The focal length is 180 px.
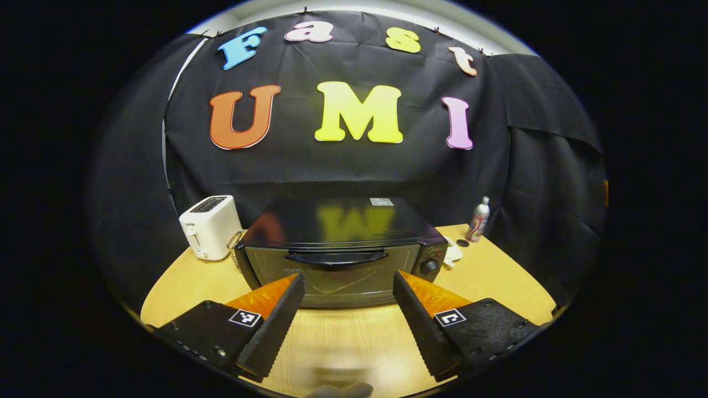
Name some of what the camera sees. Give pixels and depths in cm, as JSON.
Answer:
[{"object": "curved black handle", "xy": [336, 257], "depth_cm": 19.4}]

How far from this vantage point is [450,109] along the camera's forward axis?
568mm

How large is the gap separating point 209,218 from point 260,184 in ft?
0.856

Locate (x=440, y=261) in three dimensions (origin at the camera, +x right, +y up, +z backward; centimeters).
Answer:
(12.8, -9.8, -22.5)

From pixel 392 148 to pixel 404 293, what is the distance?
0.590 meters

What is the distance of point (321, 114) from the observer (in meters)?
0.531

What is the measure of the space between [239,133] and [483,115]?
104.0 centimetres

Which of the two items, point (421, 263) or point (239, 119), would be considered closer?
point (421, 263)

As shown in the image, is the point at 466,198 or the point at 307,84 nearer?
the point at 307,84

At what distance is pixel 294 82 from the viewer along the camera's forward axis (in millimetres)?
462

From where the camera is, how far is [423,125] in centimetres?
59.3

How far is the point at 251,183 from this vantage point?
54.3 centimetres

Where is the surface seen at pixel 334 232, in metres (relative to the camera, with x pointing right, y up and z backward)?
(-0.025, -0.046, -0.235)

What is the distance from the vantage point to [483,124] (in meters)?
0.584

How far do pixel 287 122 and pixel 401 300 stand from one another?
0.619 meters

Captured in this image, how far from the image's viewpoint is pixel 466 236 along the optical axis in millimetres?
496

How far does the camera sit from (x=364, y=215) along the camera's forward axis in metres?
0.295

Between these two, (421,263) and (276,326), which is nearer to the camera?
(276,326)
